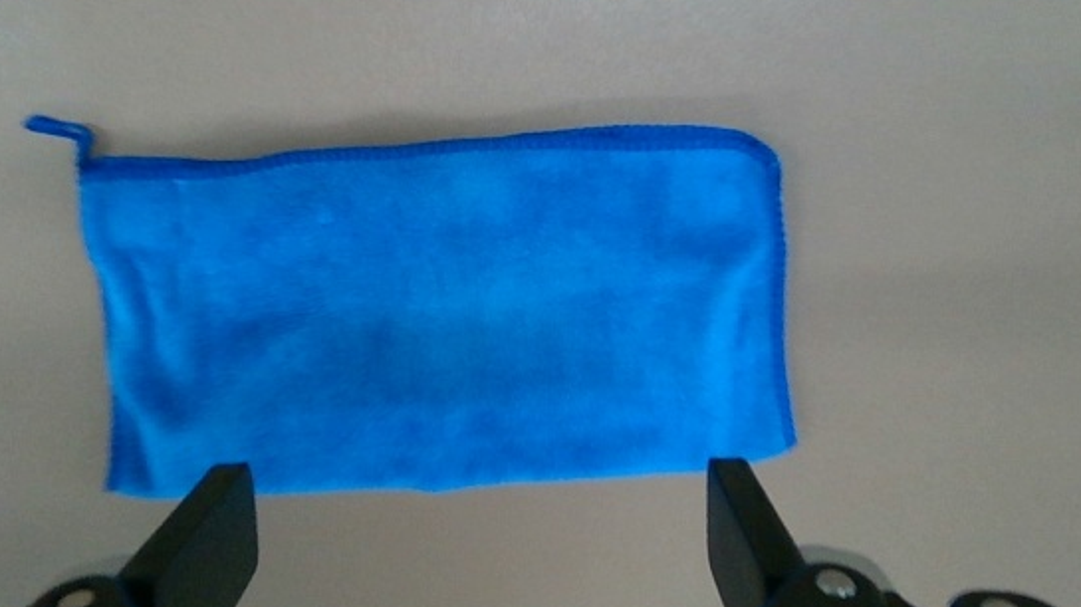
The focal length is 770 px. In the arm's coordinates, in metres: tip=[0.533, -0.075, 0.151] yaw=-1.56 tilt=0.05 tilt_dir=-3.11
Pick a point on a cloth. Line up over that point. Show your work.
Cloth: at (534, 306)
Going straight down, the gripper lands at: (502, 280)
Gap right in the image ≈ 0.014 m
Gap up in the image ≈ -0.011 m
Image right, in the arm's axes = (cos(yaw), sin(yaw)) = (cos(-1.56), sin(-1.56)) = (0.011, -1.000)
Image up, in the arm's axes = (-sin(yaw), cos(yaw)) = (1.000, 0.011)
Move = gap right · image right + gap up · image up = 0.014 · (0.011, -1.000) + (-0.011) · (1.000, 0.011) = (-0.011, -0.014) m
New position = tip + move = (0.533, -0.075) + (-0.011, -0.014) = (0.522, -0.089) m
Distance to move = √((-0.011)² + (-0.014)²) = 0.018 m
Lined up already (within 0.02 m)? 0.018 < 0.02, so yes
